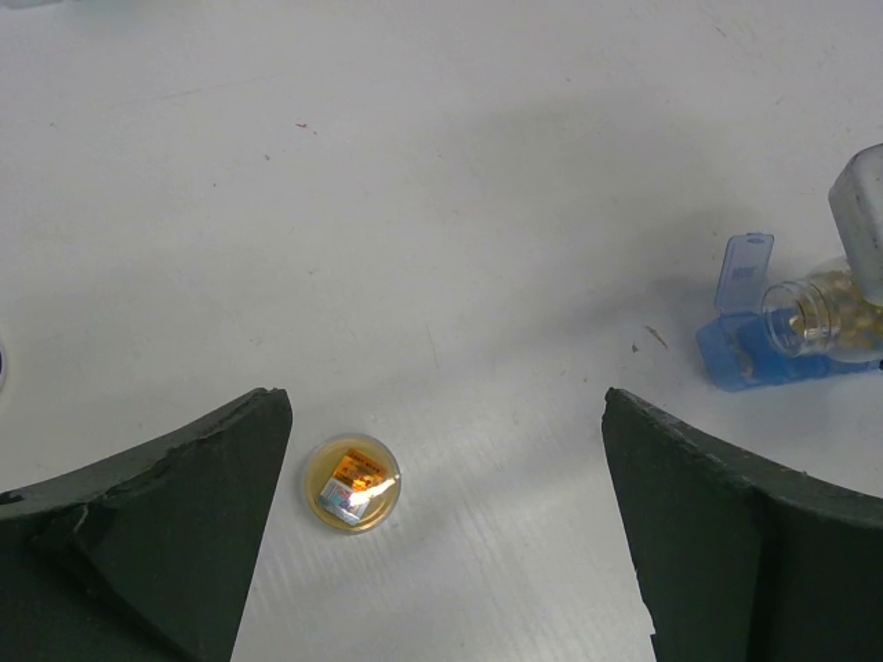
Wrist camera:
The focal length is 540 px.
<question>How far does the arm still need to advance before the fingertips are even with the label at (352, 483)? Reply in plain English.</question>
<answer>Approximately 0.8 cm.</answer>
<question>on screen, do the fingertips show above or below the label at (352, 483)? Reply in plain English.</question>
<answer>The fingertips appear above the label at (352, 483) in the image.</answer>
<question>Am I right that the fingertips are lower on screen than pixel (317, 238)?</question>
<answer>Yes.</answer>
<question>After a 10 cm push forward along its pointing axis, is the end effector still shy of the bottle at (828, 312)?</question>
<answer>No</answer>
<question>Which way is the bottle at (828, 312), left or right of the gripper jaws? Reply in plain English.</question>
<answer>The bottle at (828, 312)? right.</answer>
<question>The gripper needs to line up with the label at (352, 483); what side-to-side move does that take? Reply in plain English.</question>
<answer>Looks like 3.5 cm left.</answer>
